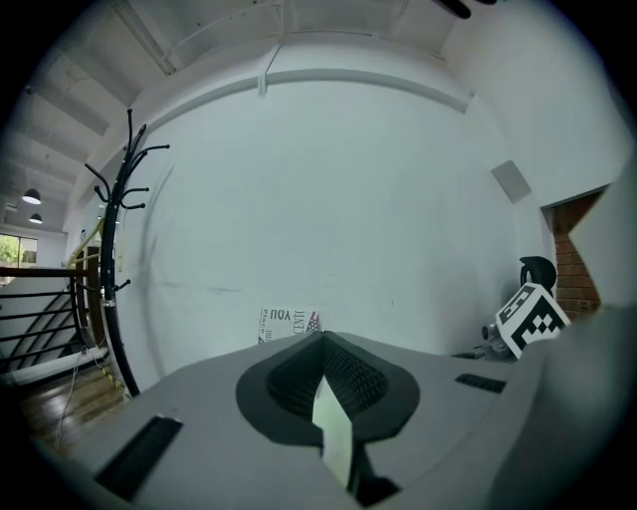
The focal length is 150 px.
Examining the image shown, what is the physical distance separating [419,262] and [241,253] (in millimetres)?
602

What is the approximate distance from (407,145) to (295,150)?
0.461 m

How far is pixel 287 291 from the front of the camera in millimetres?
458

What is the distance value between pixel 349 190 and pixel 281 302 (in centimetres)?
43.0

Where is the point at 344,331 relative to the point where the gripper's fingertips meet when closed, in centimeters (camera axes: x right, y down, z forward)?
(6.8, 18.3, 33.5)

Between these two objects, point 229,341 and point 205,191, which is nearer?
point 229,341

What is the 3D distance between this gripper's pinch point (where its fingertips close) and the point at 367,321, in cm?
39.7

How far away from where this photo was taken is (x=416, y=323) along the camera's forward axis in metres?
0.443

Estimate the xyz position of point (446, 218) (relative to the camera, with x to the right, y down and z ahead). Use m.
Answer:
(0.476, -0.144, 0.467)

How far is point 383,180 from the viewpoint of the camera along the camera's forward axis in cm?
48.1

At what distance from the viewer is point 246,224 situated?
0.478m

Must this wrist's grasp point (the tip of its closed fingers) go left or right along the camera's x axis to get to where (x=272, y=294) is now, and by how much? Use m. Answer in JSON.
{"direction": "left", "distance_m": 0.163}

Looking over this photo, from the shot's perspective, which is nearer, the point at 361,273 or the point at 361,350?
the point at 361,350

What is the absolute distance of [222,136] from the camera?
0.514 metres

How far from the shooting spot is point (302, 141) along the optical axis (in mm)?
498

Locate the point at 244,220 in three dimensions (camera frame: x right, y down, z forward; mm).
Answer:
(-264, -124, 479)

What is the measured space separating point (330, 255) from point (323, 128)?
0.515 meters

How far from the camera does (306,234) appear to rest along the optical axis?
47.1 centimetres

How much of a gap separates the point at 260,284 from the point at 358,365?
17.65 inches

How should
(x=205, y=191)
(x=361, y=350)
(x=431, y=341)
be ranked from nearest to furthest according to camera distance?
(x=361, y=350), (x=431, y=341), (x=205, y=191)

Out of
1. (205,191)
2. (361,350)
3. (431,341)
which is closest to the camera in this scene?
(361,350)

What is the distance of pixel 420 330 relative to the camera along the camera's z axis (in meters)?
0.441

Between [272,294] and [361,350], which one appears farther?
[272,294]

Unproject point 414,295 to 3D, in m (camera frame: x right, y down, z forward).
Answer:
(0.314, 0.131, 0.451)

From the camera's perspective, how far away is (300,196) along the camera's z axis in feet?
1.578

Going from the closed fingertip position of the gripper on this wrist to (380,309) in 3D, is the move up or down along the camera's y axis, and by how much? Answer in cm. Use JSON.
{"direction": "down", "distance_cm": 11.6}

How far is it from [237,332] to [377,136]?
0.911m
